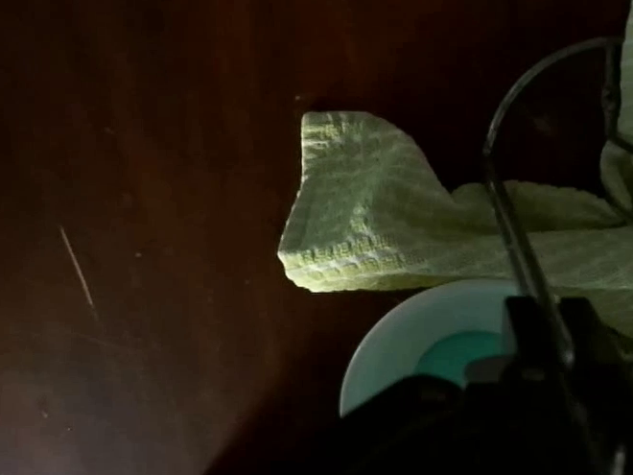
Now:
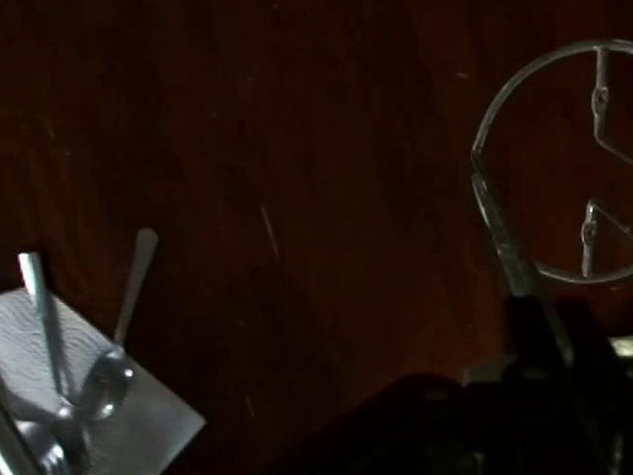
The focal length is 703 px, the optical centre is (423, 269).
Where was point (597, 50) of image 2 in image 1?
out of view
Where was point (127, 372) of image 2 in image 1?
out of view
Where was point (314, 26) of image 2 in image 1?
out of view
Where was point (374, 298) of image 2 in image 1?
out of view
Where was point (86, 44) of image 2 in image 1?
out of view
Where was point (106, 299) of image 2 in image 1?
out of view
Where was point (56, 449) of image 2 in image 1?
out of view
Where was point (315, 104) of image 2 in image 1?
out of view
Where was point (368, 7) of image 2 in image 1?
out of view
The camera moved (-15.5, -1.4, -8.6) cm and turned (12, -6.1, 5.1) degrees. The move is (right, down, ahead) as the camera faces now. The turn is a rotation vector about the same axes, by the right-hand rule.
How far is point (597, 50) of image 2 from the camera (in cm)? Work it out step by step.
In image 1: out of view, so can't triangulate
Depth ≈ 44.5 cm
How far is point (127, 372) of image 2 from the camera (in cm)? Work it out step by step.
In image 1: out of view, so can't triangulate
Depth ≈ 48.6 cm
